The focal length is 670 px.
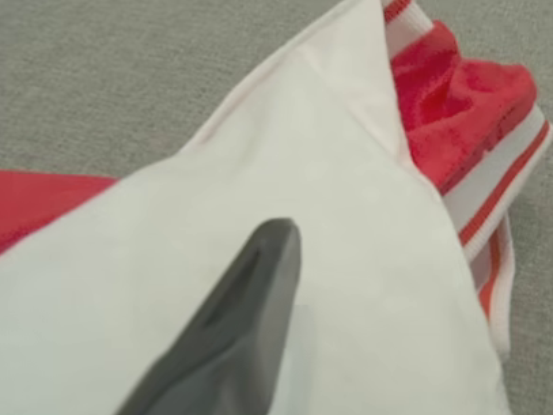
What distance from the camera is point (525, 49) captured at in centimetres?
25.1

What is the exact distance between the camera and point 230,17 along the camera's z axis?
0.913 ft

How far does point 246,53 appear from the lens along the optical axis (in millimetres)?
259

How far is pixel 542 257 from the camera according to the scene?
0.18 metres
